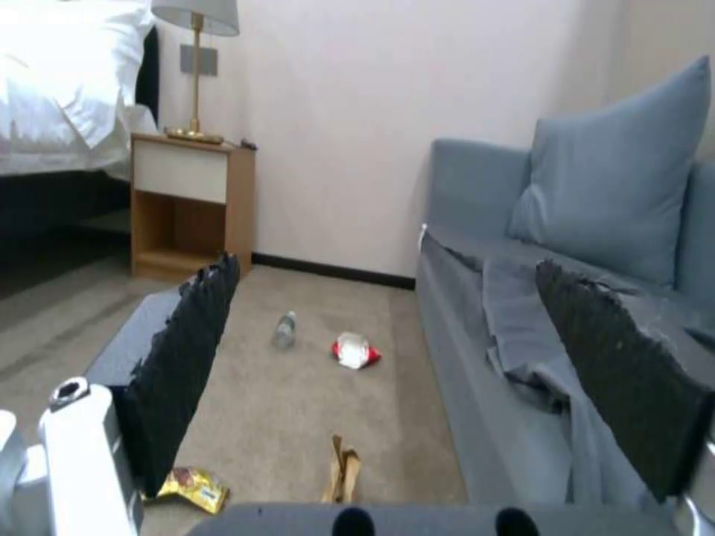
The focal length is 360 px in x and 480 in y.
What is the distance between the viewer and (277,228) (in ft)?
6.02

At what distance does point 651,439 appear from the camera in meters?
0.08

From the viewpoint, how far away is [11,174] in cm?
98.8

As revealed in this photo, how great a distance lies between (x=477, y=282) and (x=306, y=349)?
0.61 meters

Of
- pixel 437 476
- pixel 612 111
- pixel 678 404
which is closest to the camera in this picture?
pixel 678 404

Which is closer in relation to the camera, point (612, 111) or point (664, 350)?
point (664, 350)

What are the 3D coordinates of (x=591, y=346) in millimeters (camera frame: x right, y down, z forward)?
(63, 16, 98)

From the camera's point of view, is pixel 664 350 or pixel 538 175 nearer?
pixel 664 350

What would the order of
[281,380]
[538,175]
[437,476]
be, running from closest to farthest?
[437,476] < [281,380] < [538,175]

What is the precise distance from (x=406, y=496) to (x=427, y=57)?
57.67 inches

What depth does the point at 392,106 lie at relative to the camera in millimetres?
1734

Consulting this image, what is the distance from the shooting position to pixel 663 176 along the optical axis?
1035mm

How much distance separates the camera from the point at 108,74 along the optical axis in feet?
4.79

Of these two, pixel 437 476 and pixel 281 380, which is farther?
pixel 281 380

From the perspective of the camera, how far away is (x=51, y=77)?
1.11m

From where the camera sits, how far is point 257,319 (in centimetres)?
132.3

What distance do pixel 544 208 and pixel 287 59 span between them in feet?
4.06

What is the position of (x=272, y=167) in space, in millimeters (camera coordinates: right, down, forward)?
(-428, -379, 1795)

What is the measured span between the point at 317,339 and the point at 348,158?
0.79m

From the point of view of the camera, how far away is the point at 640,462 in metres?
0.08

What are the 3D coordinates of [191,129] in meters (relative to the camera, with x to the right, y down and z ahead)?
(-0.701, -0.437, 1.510)

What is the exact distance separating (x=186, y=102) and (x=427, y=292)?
1.36 metres
